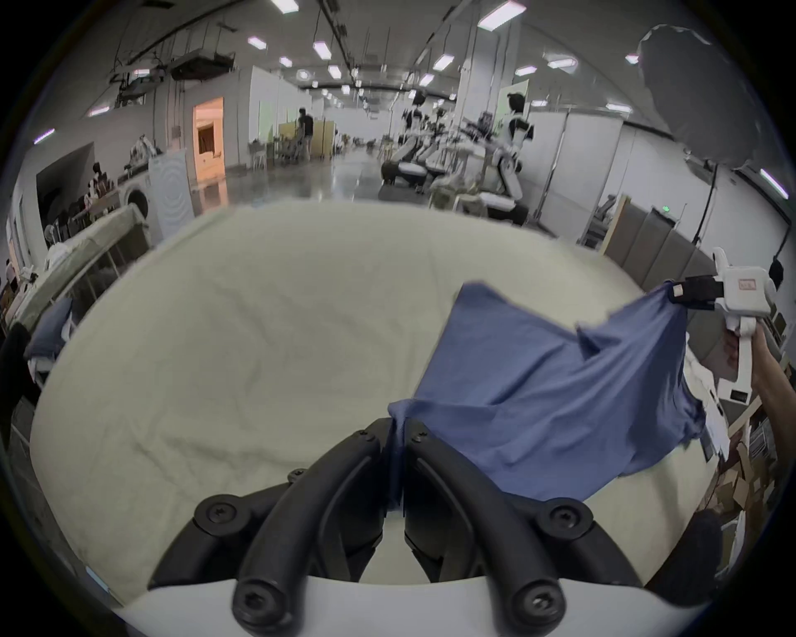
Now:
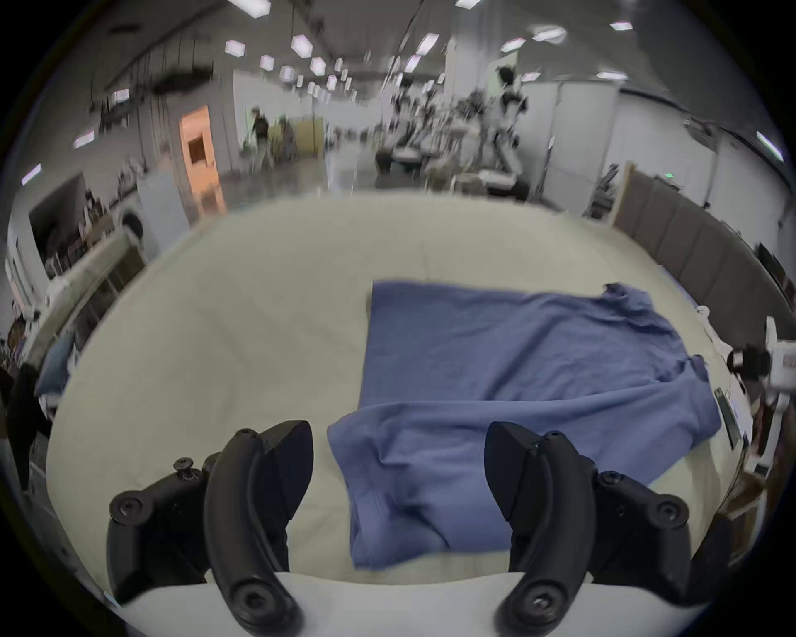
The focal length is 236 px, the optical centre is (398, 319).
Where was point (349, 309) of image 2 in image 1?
[367, 307]
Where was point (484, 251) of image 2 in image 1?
[487, 269]
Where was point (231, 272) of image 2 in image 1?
[244, 261]
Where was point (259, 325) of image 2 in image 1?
[277, 313]
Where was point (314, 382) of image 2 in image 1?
[336, 371]
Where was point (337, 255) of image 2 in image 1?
[351, 257]
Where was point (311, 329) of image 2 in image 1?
[331, 322]
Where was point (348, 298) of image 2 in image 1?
[364, 298]
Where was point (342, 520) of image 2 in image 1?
hidden
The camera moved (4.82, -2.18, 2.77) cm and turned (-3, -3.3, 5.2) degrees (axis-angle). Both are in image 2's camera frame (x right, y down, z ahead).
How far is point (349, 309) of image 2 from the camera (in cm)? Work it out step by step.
Match in image 1: (367, 307)
Lens distortion: small
With the camera's turn undone = (367, 307) rotated by (3, 3.3, -5.2) degrees = (379, 297)
Disparity in x = 379 - 349 = 30 px
Pixels from centre = 379 - 398 = -19 px
Depth = (focal length · move right - pixels from centre · move ahead) / disparity = (236 · 4.82 - (-19) · 2.77) / 30 = (1137.52 - (-52.63)) / 30 = 1190.15 / 30 = 39.7 cm
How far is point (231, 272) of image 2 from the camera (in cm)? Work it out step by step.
Match in image 1: (244, 261)
Lens distortion: too large to triangulate
Estimated depth ≈ 49.5 cm
